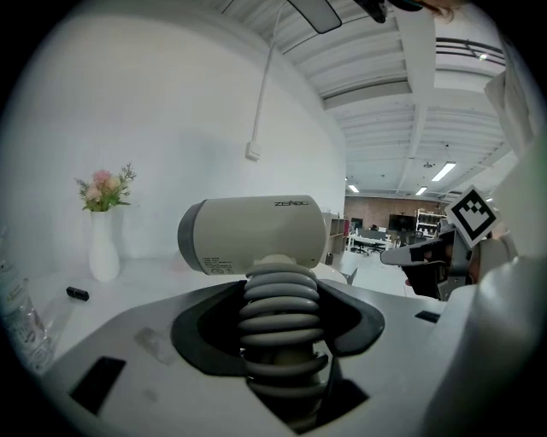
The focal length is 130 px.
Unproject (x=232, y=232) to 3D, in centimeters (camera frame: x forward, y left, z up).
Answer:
(10.3, 3.5, -1.2)

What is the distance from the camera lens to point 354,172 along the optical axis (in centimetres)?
359.9

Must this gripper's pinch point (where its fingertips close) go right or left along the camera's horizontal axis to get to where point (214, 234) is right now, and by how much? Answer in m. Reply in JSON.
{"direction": "left", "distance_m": 0.059}

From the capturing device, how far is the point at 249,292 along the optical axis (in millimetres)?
82

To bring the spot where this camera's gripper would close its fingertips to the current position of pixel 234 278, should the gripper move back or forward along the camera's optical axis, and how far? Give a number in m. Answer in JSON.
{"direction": "forward", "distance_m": 0.297}

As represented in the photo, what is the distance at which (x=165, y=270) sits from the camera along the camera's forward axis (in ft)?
1.152

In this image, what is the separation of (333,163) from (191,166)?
5.595 ft

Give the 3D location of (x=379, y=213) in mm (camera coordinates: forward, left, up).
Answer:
(4342, -4163, 166)

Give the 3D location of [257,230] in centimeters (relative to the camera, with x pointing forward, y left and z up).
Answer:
(10.3, 1.4, -1.0)

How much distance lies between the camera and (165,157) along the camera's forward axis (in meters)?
0.408

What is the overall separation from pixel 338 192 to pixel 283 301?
2.010 meters

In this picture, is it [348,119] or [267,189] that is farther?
[348,119]

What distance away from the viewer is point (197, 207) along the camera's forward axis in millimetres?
110

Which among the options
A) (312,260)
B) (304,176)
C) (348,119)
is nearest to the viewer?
(312,260)

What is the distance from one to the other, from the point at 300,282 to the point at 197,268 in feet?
0.313

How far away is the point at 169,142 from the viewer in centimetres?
40.7

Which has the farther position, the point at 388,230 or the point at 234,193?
the point at 388,230

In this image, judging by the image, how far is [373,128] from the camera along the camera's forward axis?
1584 millimetres

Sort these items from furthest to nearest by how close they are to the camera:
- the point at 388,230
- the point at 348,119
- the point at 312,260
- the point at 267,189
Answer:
the point at 388,230, the point at 348,119, the point at 267,189, the point at 312,260

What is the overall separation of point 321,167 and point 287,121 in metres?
0.663

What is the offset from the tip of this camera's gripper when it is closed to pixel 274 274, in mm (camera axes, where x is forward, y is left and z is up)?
(-23, 8, 14)

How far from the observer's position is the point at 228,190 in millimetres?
639

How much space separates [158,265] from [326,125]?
2.011 m

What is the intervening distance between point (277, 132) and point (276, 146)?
10.8 centimetres

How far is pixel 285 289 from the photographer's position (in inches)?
3.13

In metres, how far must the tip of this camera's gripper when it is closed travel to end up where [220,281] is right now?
0.369

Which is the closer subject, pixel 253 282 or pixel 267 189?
pixel 253 282
